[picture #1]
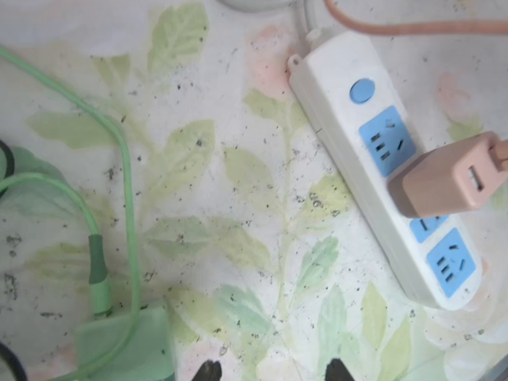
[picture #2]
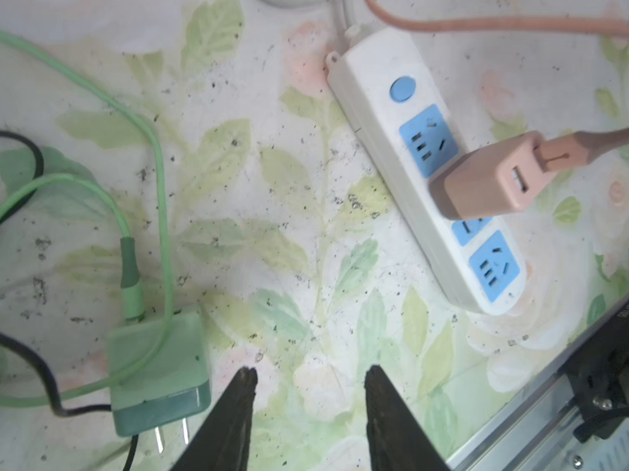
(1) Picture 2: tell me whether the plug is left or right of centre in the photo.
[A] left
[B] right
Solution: B
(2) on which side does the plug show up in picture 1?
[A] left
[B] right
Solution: B
